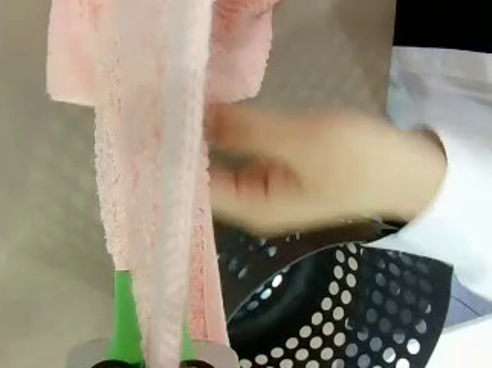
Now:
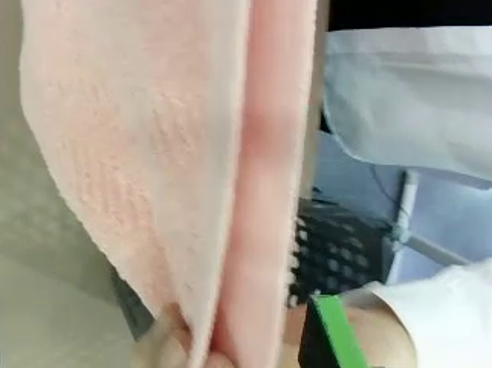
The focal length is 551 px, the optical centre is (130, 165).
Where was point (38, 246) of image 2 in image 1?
[77, 255]
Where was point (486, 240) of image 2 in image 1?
out of view
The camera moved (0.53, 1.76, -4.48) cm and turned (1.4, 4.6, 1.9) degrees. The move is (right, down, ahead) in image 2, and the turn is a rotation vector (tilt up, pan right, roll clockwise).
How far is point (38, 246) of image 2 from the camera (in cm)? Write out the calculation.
Same point in image 1: (77, 255)
Lens distortion: small
Without the rotation = (77, 255) rotated by (-1.4, -4.6, -1.9) degrees = (35, 272)
Parallax in y = 272 - 246 = 26 px
Pixels from centre = 272 - 165 = 107 px
Depth = (focal length · move down - pixels from centre · move ahead) / parallax = (551 · 1.76 - 107 · (-4.48)) / 26 = (969.76 - (-479.36)) / 26 = 1449.12 / 26 = 55.7 cm
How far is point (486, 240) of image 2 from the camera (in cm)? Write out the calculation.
Same point in image 1: out of view, so can't triangulate
Estimated depth ≈ 223.5 cm
